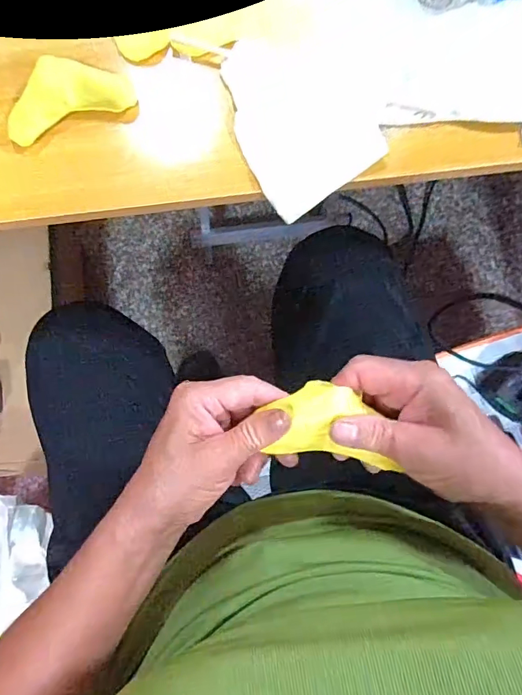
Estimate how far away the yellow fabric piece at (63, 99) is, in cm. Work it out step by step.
Edge pixels: (7, 128), (132, 82)
True size ≈ 11.2 cm
Size in pixels = √((132 − 7)² + (128 − 82)²) = 133 px
Focal length ≈ 440 px
Distance from the camera = focal length × true size ÷ size in pixels = 440 × 11.2 ÷ 133 = 37.1 cm
